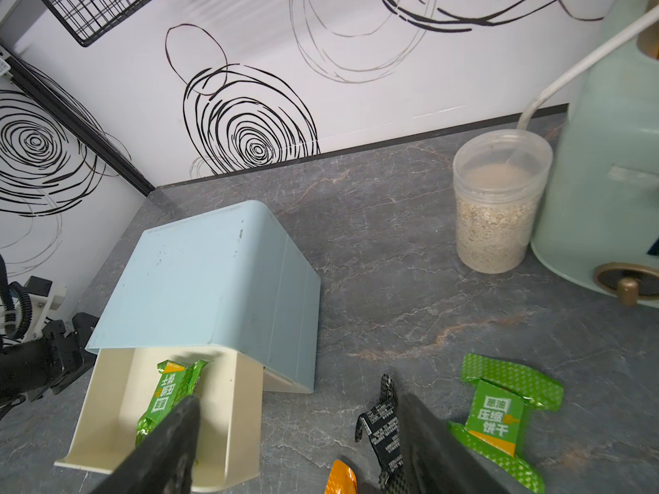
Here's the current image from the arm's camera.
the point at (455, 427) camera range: 25.1 cm
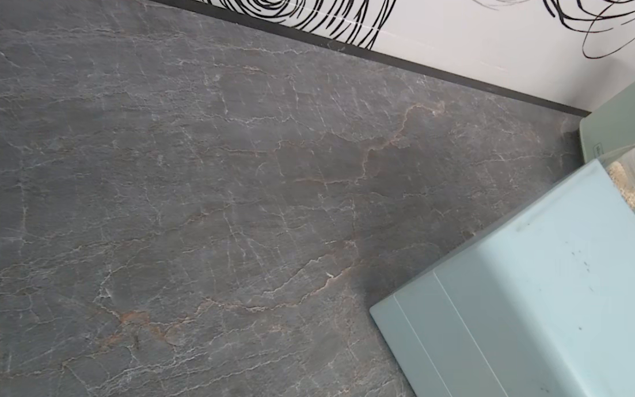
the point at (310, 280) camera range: 33.7 cm
